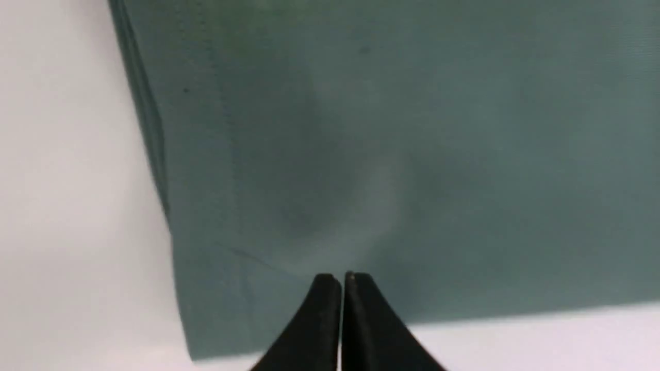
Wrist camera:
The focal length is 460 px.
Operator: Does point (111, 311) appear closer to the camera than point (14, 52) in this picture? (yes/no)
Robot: no
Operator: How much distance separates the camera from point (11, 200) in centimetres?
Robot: 15.6 centimeters
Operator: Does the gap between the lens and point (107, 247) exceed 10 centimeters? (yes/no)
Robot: yes
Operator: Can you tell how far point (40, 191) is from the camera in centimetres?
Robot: 15.6 centimeters
